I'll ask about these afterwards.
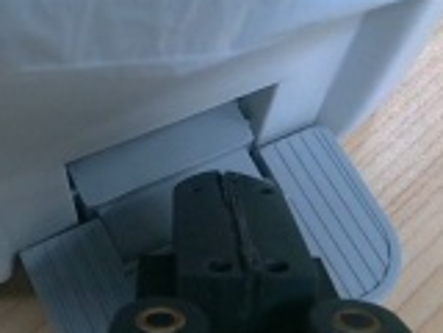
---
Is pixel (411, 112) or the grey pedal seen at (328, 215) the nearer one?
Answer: The grey pedal seen at (328, 215)
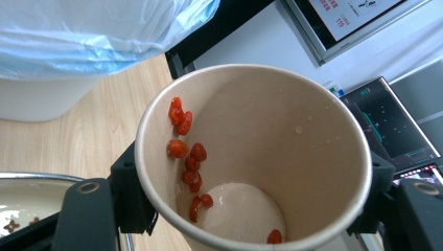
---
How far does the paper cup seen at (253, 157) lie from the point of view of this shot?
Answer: 0.132 meters
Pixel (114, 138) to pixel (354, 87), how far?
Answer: 1.700 meters
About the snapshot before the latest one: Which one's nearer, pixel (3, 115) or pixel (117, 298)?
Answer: Pixel (3, 115)
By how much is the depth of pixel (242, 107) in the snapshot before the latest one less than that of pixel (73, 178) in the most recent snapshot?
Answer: 0.052 meters
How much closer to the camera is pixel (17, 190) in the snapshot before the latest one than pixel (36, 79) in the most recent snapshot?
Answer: 0.089 meters
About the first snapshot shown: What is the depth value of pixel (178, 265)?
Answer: 0.078 meters
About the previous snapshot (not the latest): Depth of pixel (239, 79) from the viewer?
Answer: 0.087 meters
